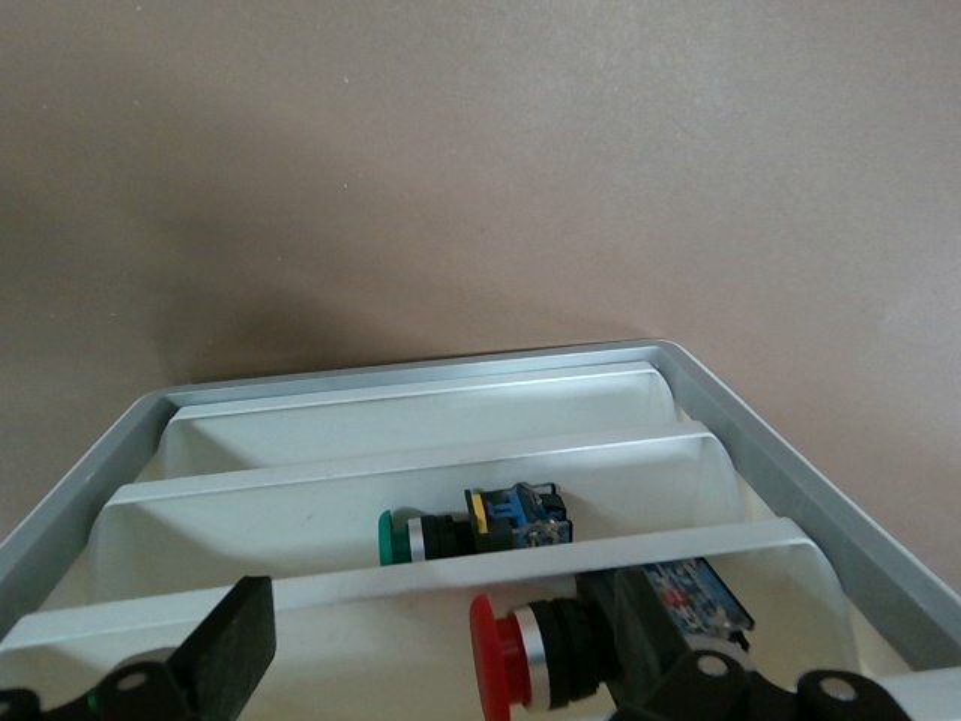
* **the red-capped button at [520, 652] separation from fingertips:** 2.7 centimeters.
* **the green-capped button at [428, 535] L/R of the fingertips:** Left.
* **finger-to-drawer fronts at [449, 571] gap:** 1.8 centimeters.
